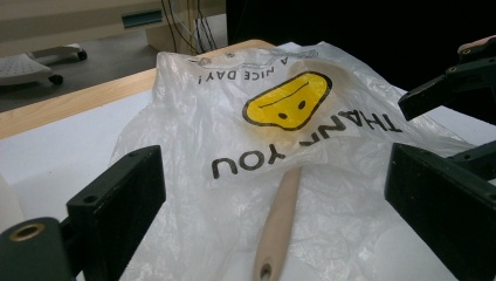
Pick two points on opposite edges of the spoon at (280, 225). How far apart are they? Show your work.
True size ≈ 2.3 cm
Opposite edges: (265, 221), (291, 228)
Size in the image = √((291 - 265)² + (228 - 221)²) = 27 px
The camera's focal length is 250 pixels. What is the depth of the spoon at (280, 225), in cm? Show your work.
Depth = focal length × true size / size in the image = 250 × 2.3 / 27 = 21.3 cm
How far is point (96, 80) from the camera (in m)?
1.533
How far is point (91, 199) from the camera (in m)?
0.064
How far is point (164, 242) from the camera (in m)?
0.206
